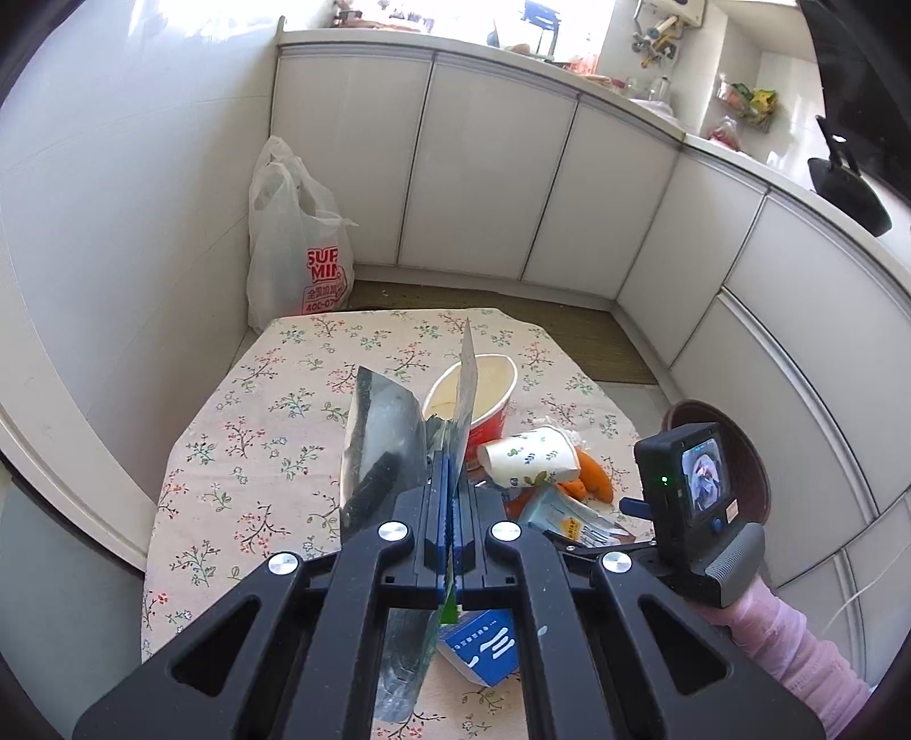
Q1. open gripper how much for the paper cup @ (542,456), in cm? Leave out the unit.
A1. 4.9

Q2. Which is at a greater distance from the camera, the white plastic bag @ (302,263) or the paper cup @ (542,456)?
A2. white plastic bag

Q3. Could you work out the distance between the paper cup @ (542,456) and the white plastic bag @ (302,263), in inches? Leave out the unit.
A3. 28.1

